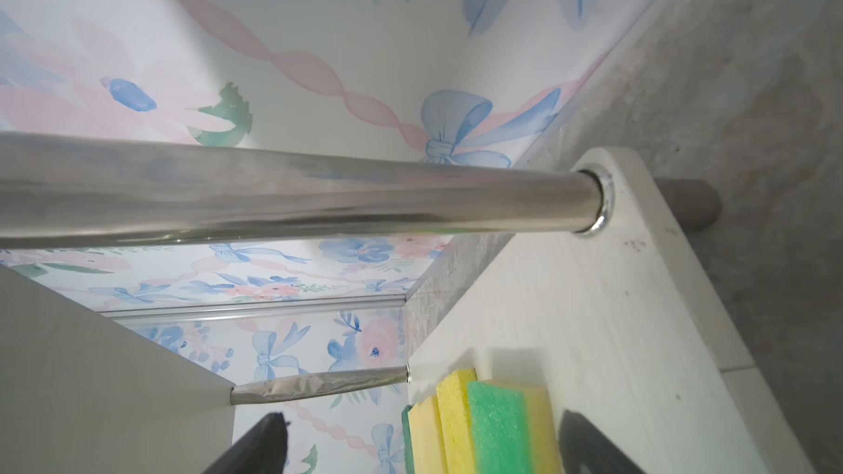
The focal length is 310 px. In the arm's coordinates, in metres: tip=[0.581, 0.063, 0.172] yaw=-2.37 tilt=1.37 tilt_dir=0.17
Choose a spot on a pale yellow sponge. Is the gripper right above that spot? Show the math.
Pale yellow sponge: at (454, 387)
Spot straight below the gripper: (650, 404)
Gap right in the image ≈ -0.169 m
Gap up in the image ≈ -0.036 m (measured parallel to the ground, though from here the point appears above the landing spot)
Image right, in the arm's axes = (cos(yaw), sin(yaw)) = (cos(-2.37), sin(-2.37)) = (-0.717, -0.697)
Image up, in the arm's axes = (-sin(yaw), cos(yaw)) = (0.697, -0.717)
Move = gap right × image right + gap up × image up = -0.169 × (-0.717, -0.697) + (-0.036) × (0.697, -0.717) = (0.096, 0.144) m
Target = tip + move = (0.581, 0.063) + (0.096, 0.144) = (0.677, 0.207) m
Length of the move = √(0.096² + 0.144²) = 0.173 m
Lined up (within 0.02 m)? 0.173 ≥ 0.02, so no
